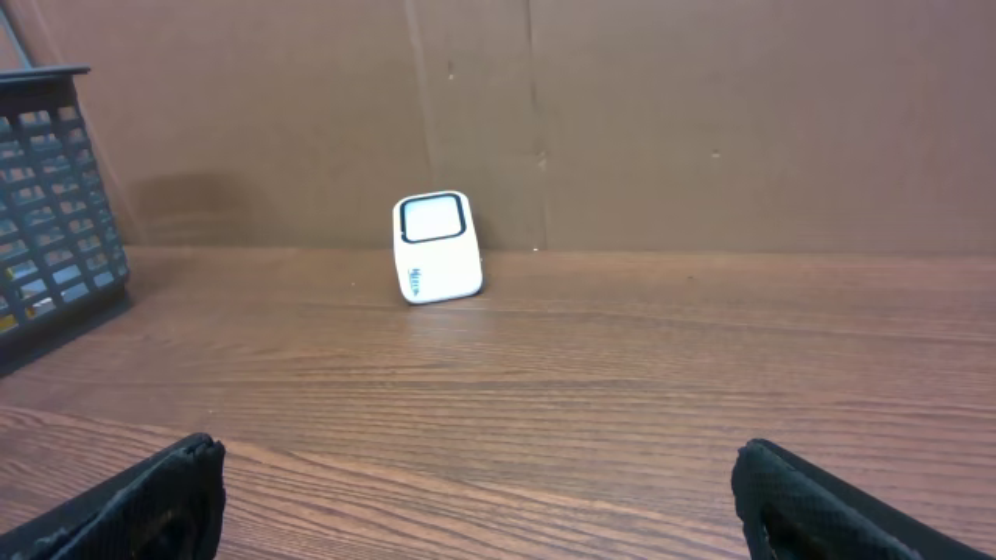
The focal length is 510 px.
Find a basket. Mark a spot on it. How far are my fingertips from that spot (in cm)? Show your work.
Where the fingertips would meet: at (492, 463), depth ≈ 9.5 cm
Basket: at (64, 265), depth ≈ 55.0 cm
Ahead = object depth − fingertip depth = 55.0 − 9.5 = 45.5 cm
Right of the fingertips ≈ -47.2 cm
Down from the fingertips ≈ -4.9 cm
Distance = √(ahead² + right² + down²) = √(45.5² + (-47.2)² + (-4.9)²) = 65.7 cm
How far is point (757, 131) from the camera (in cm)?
51.5
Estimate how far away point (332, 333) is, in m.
0.52
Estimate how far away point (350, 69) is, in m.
0.63
